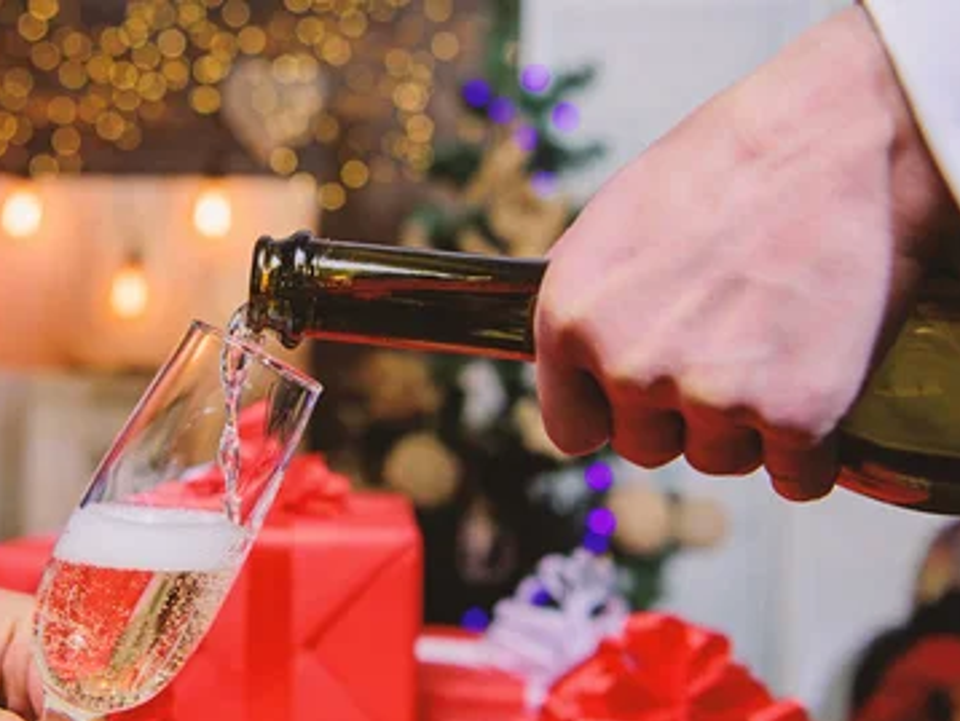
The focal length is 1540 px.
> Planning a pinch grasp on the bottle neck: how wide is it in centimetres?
3.6
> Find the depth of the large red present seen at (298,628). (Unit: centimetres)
85.0
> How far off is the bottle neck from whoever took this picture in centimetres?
57.3
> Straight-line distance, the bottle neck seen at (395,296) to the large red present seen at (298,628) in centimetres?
31.9
